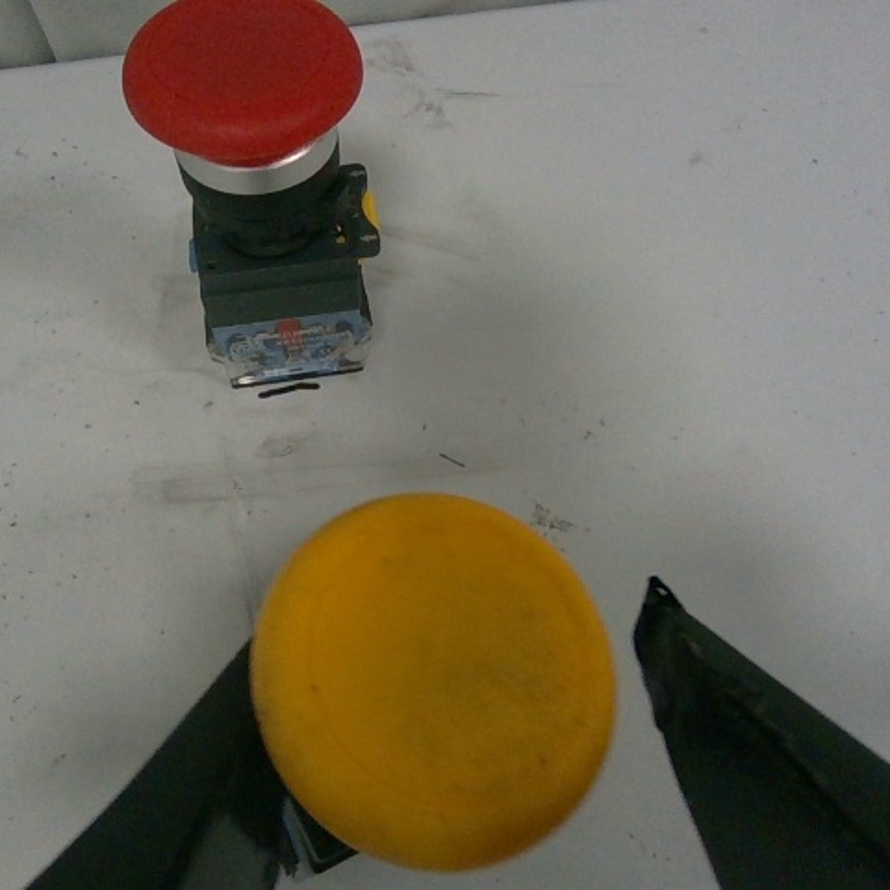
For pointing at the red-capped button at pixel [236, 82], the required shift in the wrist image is up.
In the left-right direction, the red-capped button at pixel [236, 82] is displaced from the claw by 3.0 centimetres to the left.
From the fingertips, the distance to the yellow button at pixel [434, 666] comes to 2.7 centimetres.
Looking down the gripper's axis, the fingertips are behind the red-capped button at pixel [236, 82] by 5.3 centimetres.
